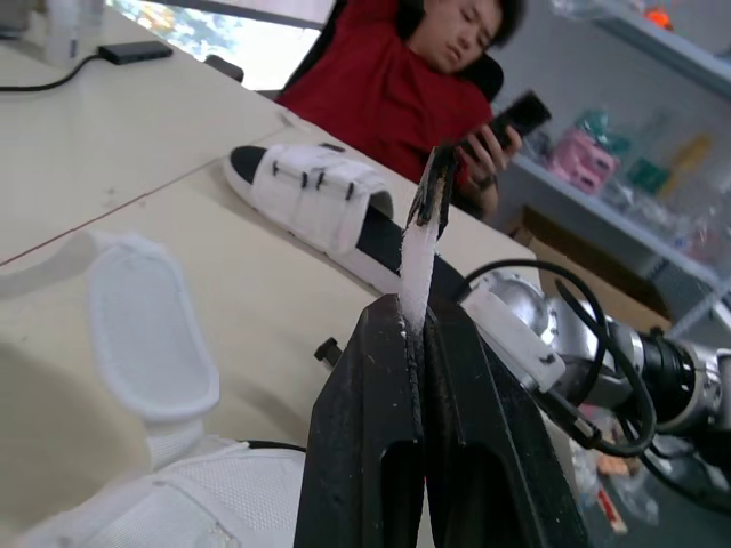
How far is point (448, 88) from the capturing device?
999 millimetres

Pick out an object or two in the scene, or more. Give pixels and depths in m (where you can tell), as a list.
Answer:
- seated person (390, 79): 0.945 m
- phone (519, 114): 0.778 m
- cream table (137, 137)
- white strap (417, 246): 0.081 m

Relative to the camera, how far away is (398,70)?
963 millimetres

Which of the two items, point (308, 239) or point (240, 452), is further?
point (308, 239)

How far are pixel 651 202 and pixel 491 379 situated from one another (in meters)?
1.503

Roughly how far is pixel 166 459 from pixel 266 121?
0.488 m

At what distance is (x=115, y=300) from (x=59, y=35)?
38.3 centimetres

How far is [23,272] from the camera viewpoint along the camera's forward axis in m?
0.247

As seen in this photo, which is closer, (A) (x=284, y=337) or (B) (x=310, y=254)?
(A) (x=284, y=337)

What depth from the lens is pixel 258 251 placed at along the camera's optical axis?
1.171 feet

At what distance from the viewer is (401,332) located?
7.5cm

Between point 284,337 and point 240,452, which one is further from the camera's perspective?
point 284,337

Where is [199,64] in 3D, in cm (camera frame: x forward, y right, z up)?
(62.2, -23.4, 29.1)

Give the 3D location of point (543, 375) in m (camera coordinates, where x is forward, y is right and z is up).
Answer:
(0.215, 0.084, -0.049)

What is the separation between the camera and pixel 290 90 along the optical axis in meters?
0.887

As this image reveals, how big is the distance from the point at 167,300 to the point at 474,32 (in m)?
1.002

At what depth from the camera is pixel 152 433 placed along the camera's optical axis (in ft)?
0.523

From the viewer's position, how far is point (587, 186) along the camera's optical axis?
1340mm
